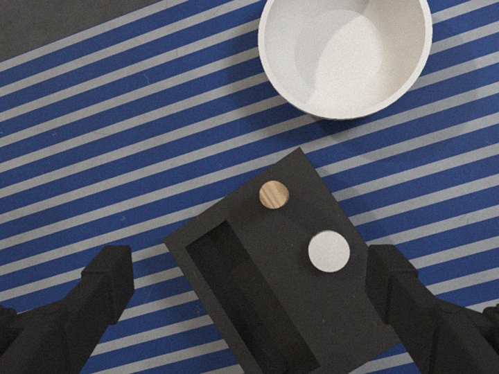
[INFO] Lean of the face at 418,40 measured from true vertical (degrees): 14°
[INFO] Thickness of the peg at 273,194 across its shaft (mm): 14 mm
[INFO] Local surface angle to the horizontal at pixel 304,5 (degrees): 43°
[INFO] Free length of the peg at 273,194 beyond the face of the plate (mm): 26 mm
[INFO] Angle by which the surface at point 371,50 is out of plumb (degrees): 90°
